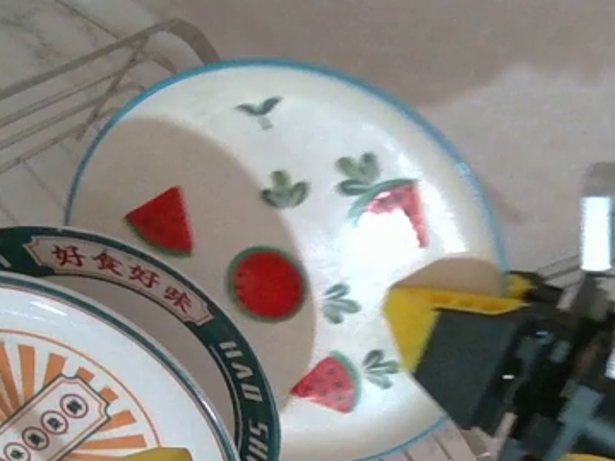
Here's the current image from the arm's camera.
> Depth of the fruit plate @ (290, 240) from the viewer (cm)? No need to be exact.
32 centimetres
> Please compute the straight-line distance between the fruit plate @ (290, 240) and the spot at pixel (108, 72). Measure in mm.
268 millimetres
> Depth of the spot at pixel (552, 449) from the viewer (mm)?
248 millimetres
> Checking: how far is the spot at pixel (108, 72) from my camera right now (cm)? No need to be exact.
51 centimetres
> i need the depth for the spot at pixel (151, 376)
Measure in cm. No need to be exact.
25 centimetres
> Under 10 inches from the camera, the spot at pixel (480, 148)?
No
